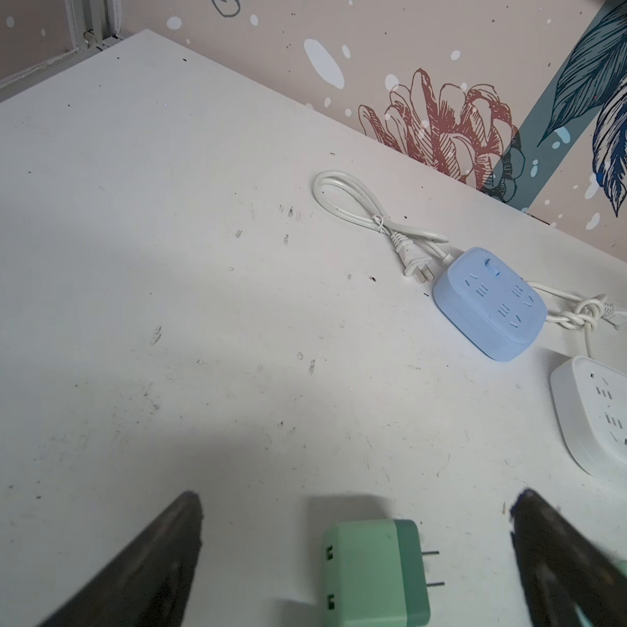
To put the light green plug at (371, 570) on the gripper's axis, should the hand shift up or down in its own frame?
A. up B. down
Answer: B. down
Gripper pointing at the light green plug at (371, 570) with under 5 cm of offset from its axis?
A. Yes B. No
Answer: B. No
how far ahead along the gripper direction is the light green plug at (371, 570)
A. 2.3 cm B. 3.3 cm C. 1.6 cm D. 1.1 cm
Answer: B. 3.3 cm
